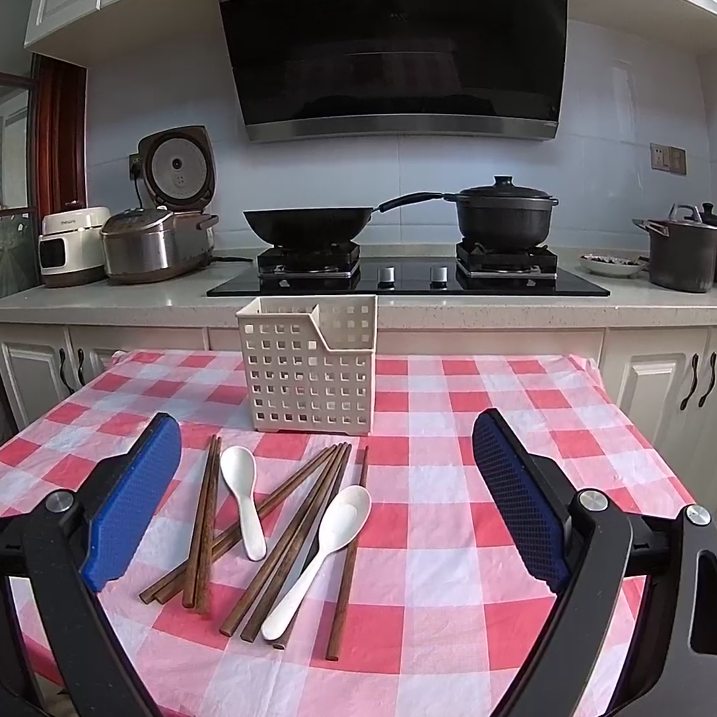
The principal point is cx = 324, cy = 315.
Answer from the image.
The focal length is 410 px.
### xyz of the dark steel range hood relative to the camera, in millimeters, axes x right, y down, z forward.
(189, -715, 812)

